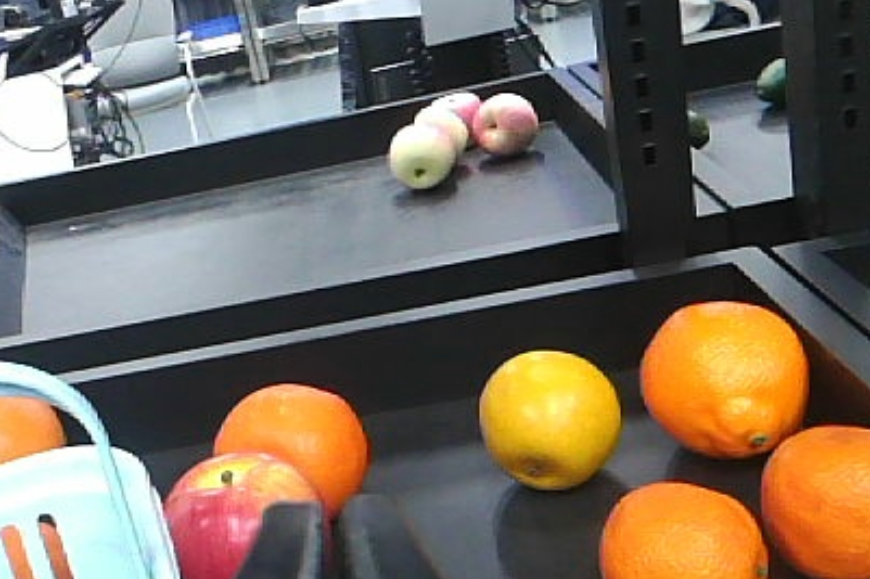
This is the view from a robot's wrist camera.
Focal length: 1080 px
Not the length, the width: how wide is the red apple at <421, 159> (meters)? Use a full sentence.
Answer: A grasp on the red apple at <421, 159> requires a jaw opening of about 0.080 meters.
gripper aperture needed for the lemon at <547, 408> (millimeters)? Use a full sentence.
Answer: The physical width of the lemon at <547, 408> comes out to 81 millimeters.
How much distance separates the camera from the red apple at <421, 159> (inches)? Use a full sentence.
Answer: The camera sees the red apple at <421, 159> at a depth of 51.5 inches.
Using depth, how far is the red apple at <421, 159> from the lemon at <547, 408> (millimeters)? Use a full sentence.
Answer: The vector from the red apple at <421, 159> to the lemon at <547, 408> has a length of 730 millimeters.
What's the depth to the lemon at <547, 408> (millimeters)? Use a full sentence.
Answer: From the viewpoint of this photo, the lemon at <547, 408> is 620 millimeters away.
